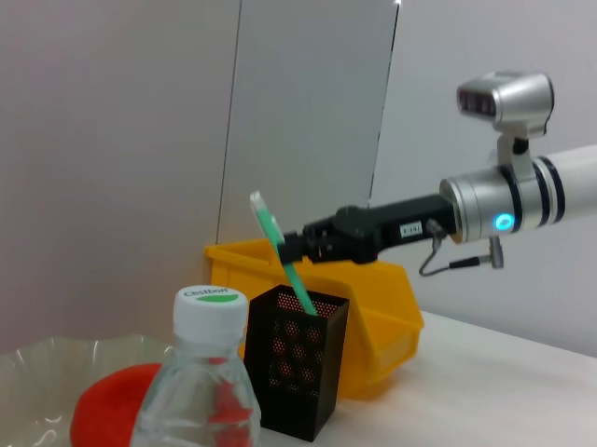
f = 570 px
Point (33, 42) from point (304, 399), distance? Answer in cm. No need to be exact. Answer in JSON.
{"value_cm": 35}
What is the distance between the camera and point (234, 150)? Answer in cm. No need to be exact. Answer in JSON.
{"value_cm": 64}
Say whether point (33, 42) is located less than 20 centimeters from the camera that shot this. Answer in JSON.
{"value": false}
